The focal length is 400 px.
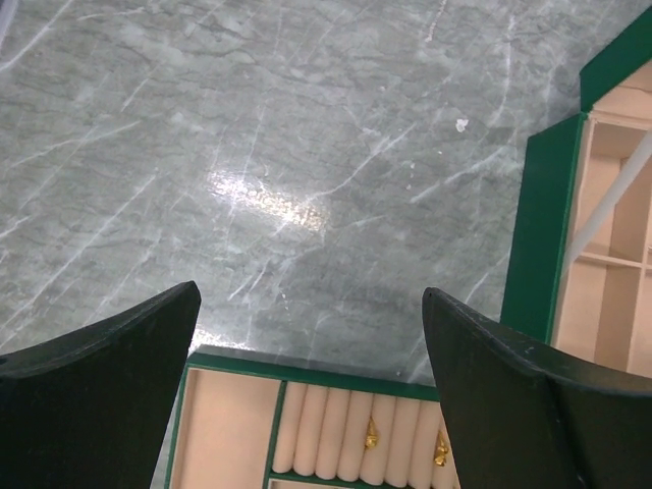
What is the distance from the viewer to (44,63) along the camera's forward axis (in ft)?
0.91

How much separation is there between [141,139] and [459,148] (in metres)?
0.23

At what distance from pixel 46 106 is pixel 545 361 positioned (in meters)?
0.34

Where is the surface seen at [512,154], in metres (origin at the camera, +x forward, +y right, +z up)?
(0.297, 0.141, 0.069)

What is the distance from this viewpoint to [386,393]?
0.27 meters

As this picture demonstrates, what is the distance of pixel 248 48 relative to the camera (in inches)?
11.25

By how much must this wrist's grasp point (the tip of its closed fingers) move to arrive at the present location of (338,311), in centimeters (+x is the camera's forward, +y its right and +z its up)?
(14.1, 1.6, -2.9)

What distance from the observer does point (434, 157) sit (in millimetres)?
293

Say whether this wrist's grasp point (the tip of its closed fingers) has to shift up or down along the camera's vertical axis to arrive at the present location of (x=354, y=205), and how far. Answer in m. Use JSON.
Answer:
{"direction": "up", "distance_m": 0.048}

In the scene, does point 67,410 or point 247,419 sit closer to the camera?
point 67,410

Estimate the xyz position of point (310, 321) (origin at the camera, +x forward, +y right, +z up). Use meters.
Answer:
(0.289, -0.010, -0.054)

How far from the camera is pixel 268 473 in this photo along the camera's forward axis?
10.34 inches

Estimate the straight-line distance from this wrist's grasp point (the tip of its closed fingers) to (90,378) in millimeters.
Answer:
80

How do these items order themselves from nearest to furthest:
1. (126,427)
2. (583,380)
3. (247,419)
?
(583,380) < (126,427) < (247,419)

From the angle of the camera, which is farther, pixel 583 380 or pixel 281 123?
pixel 281 123

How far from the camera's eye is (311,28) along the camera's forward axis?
0.29 metres

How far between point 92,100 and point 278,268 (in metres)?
0.18

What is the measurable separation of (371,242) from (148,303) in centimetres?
19.3

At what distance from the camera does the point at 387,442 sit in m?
0.27

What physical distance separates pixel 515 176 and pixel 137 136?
0.914ft

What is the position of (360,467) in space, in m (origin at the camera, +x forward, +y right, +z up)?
(0.272, 0.024, -0.151)

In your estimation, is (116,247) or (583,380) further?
(116,247)

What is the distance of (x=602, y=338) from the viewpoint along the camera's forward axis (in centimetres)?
29.1

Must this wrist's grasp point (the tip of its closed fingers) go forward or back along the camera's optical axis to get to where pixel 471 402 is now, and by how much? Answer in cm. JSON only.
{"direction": "back", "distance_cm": 5.0}

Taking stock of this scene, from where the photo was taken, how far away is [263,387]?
0.28m

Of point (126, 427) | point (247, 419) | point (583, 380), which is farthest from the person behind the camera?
point (247, 419)

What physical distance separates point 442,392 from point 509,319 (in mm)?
188
